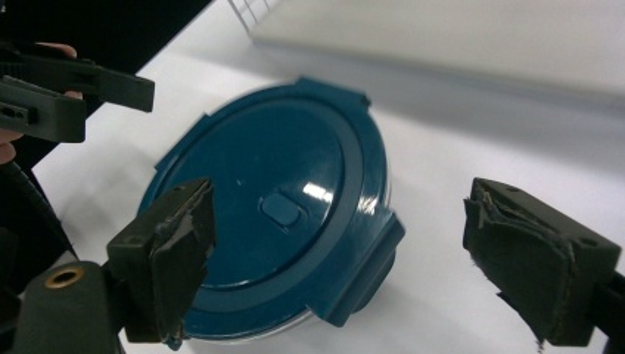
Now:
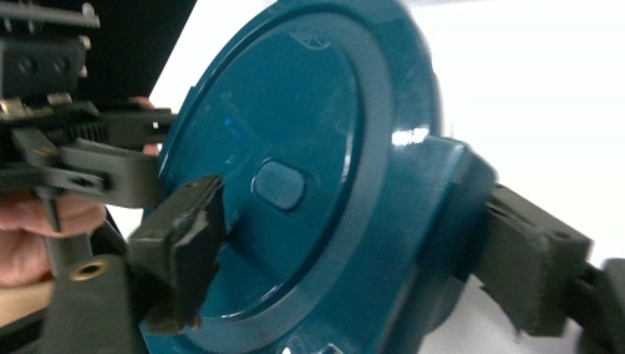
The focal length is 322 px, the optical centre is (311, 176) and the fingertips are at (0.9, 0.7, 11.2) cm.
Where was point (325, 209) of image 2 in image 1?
[312, 230]
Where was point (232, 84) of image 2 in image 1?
[238, 130]
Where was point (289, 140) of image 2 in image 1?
[292, 182]
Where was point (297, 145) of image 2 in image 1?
[297, 187]
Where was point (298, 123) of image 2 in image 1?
[298, 173]
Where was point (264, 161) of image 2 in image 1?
[272, 191]
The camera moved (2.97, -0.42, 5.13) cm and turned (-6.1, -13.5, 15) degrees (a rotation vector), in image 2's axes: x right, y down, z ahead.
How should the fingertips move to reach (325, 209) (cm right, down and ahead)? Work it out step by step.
Same point in image 1: (312, 230)
Lens distortion: small
With the camera's turn undone = (312, 230) rotated by (6.1, 13.5, -15) degrees = (398, 184)
Parallax in x = 398 - 325 = 73 px
Pixels from centre = 398 - 311 = 87 px
Depth = (focal length * move right - pixels from centre * move ahead) / parallax = (322 * 2.97 - 87 * 5.13) / 73 = (956.34 - 446.31) / 73 = 510.03 / 73 = 7.0 cm
Right of the camera = (x - centre x) * depth / focal length = (325 - 311) * 7.0 / 322 = 0.3 cm
Down from the camera = (y - centre y) * depth / focal length = (209 - 176) * 7.0 / 322 = 0.7 cm
From the fingertips = (right, down, depth) - fingertips = (0.3, 0.7, 7.0) - (0.9, 0.7, 11.2) = (-0.6, 0.0, -4.2) cm
Between the fingers? maybe
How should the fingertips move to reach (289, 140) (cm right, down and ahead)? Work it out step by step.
Same point in image 1: (292, 182)
Lens distortion: small
With the camera's turn undone = (292, 182) rotated by (6.1, 13.5, -15) degrees = (365, 142)
Parallax in x = 365 - 289 = 76 px
Pixels from centre = 365 - 311 = 54 px
Depth = (focal length * move right - pixels from centre * move ahead) / parallax = (322 * 2.97 - 54 * 5.13) / 76 = (956.34 - 277.02) / 76 = 679.32 / 76 = 8.9 cm
Right of the camera = (x - centre x) * depth / focal length = (289 - 311) * 8.9 / 322 = -0.6 cm
Down from the camera = (y - centre y) * depth / focal length = (140 - 176) * 8.9 / 322 = -1.0 cm
From the fingertips = (right, down, depth) - fingertips = (-0.6, -1.0, 8.9) - (0.9, 0.7, 11.2) = (-1.5, -1.7, -2.3) cm
Between the fingers? no
